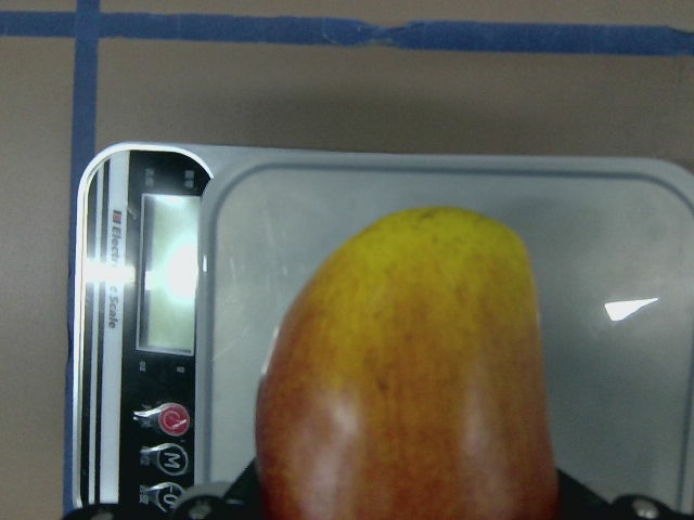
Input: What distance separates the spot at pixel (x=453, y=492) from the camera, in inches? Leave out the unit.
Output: 4.1
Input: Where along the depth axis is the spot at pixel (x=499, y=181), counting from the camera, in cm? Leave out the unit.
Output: 14.6
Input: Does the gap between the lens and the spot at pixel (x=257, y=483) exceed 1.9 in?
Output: Yes
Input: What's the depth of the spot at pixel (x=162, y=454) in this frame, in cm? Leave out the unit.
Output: 18.1
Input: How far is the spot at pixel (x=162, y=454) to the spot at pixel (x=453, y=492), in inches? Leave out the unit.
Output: 4.7
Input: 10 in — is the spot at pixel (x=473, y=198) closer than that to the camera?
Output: Yes
